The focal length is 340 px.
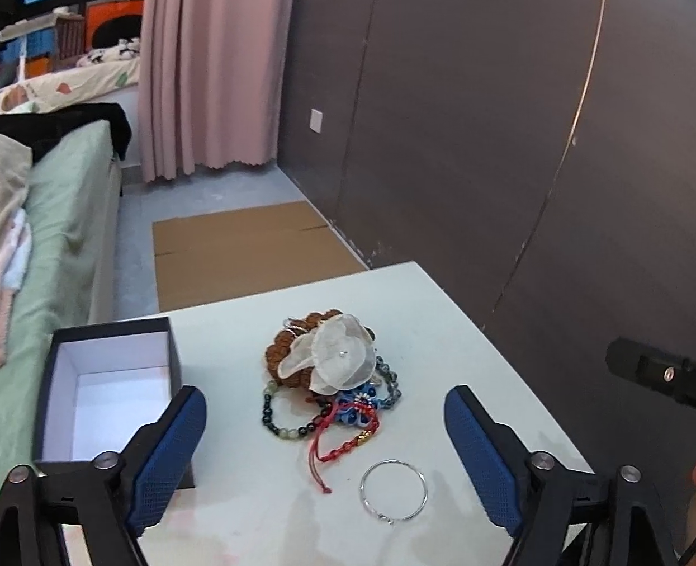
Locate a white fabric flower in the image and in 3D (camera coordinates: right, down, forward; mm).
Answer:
(335, 357), at (-9, 54, 248)

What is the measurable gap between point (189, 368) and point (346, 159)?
104.8 cm

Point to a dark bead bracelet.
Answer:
(276, 418)

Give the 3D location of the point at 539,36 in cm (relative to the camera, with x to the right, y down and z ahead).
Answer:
(38.6, -48.3, 46.7)

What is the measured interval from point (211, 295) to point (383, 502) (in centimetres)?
87.1

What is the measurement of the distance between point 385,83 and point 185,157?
1.01 meters

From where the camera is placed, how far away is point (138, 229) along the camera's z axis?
3.799 feet

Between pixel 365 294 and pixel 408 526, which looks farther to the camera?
pixel 365 294

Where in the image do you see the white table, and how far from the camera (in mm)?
(460, 354), 332 mm

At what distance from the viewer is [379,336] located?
337mm

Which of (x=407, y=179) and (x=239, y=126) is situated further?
(x=239, y=126)

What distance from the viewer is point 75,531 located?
0.430 ft

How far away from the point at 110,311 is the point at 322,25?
4.180 feet

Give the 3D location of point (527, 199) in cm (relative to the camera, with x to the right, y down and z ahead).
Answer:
(36.5, -17.0, 61.7)

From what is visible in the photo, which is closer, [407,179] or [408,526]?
[408,526]

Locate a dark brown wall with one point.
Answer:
(544, 130)

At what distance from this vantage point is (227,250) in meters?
1.14

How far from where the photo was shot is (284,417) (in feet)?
0.83

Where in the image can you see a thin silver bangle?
[394, 488]

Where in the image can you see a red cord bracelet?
(337,443)

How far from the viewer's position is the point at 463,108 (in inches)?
27.48

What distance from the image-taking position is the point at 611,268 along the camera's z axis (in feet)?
1.57

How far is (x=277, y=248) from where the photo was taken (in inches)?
46.89
